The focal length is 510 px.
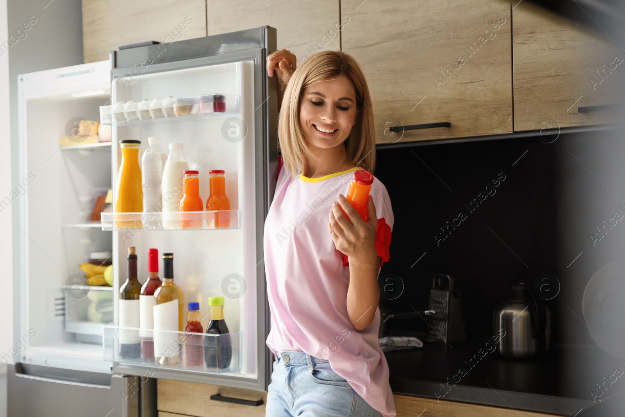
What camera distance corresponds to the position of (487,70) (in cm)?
126

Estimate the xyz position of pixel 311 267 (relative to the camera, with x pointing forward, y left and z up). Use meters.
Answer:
(1.01, 0.00, -0.12)

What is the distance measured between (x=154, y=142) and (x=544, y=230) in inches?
44.2

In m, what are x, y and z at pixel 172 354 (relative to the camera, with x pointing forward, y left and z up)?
(1.31, 0.36, -0.37)

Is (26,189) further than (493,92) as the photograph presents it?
Yes

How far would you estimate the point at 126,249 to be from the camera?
1446 mm

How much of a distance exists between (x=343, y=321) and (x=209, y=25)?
3.45 feet

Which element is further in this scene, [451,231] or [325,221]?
[451,231]

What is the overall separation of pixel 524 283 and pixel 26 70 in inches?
69.8

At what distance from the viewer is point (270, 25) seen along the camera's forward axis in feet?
4.94

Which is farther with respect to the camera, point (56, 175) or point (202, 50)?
point (56, 175)

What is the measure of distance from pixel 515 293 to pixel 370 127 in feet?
1.99

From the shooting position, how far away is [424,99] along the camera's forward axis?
1331 mm

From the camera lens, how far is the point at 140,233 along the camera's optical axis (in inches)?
57.1

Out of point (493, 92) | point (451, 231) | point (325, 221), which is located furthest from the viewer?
point (451, 231)

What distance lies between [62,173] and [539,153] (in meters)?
1.57

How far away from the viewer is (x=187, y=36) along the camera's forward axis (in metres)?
1.63

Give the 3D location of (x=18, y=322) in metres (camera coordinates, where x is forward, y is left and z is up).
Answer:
(1.71, 0.98, -0.38)

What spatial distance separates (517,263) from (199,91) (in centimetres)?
103

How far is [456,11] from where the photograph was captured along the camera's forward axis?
1.29 meters

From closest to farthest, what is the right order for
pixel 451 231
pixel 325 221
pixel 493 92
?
pixel 325 221 → pixel 493 92 → pixel 451 231

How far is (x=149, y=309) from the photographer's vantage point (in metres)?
1.34

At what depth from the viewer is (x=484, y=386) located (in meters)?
1.08
